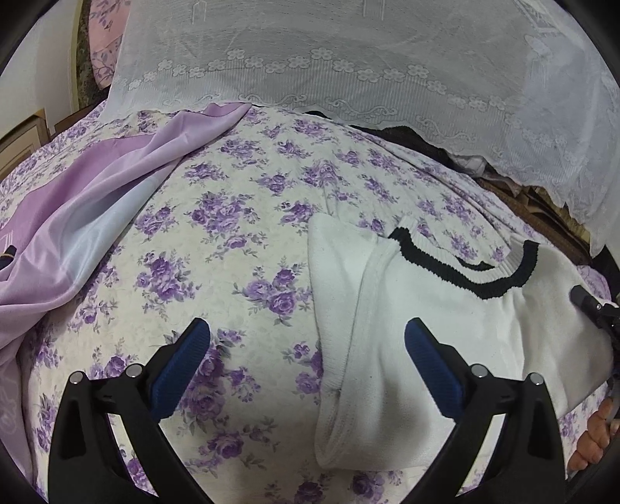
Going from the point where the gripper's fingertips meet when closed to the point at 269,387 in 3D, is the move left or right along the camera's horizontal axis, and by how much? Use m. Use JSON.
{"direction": "left", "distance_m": 0.023}

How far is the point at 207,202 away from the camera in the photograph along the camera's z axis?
24.8 cm

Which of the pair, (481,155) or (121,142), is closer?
(121,142)

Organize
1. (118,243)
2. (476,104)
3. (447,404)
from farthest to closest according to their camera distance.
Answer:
(476,104)
(118,243)
(447,404)

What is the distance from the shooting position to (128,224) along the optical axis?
20.5 cm

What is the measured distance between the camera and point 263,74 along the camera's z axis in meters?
0.466

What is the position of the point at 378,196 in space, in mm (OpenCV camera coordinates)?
(102, -83, 325)

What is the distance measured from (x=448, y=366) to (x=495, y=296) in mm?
246

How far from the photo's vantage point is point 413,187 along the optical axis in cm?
37.6

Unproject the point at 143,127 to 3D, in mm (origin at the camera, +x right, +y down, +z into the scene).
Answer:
(-371, -290, 391)

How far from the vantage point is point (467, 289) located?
0.228 metres

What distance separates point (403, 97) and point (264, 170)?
41.4cm

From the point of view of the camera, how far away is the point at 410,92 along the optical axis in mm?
434

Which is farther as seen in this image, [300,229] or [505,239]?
[505,239]

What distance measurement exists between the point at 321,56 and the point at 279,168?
0.364 meters

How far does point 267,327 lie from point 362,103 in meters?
0.557

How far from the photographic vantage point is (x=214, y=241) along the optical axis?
0.212m

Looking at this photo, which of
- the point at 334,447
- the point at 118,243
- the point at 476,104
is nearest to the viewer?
the point at 334,447

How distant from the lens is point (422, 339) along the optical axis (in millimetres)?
89

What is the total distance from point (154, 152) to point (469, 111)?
2.170 ft

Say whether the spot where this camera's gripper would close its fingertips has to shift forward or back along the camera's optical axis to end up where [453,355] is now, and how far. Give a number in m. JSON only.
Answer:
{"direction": "back", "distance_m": 0.057}

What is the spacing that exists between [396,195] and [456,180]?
0.208m

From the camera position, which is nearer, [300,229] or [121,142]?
[300,229]

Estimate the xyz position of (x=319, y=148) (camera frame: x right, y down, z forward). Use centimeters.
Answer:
(2.1, -17.7, 37.1)

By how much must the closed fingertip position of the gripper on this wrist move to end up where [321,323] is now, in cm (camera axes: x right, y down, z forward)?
(1.1, 1.5, 3.7)

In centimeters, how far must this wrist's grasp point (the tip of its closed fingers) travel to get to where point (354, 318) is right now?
5.8

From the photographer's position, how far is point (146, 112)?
435 mm
